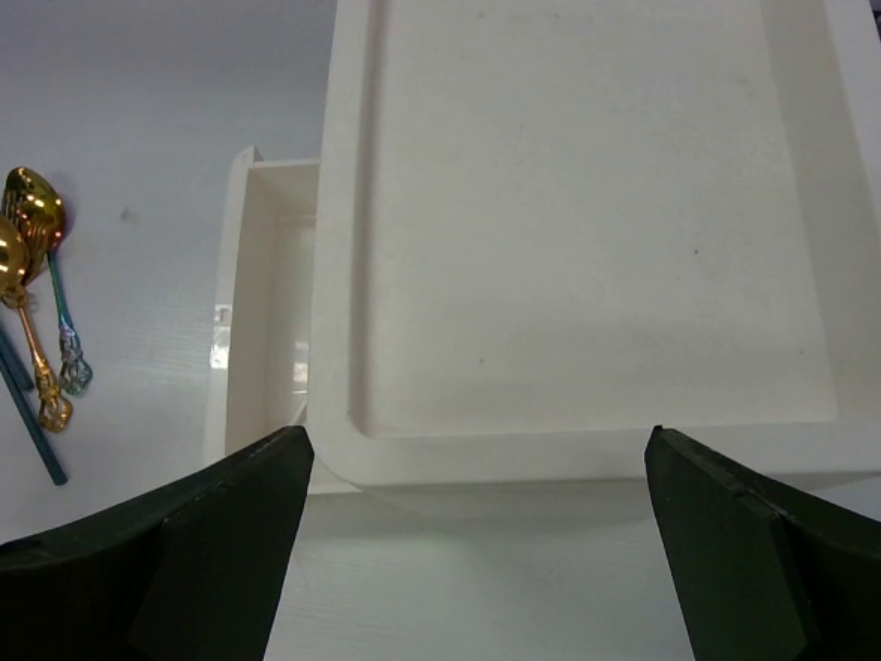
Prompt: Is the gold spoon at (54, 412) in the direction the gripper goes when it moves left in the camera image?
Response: yes

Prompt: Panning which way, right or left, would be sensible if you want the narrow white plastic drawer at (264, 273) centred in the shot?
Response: left

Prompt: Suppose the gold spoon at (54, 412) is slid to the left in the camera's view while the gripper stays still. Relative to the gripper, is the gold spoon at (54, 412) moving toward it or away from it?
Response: away from it

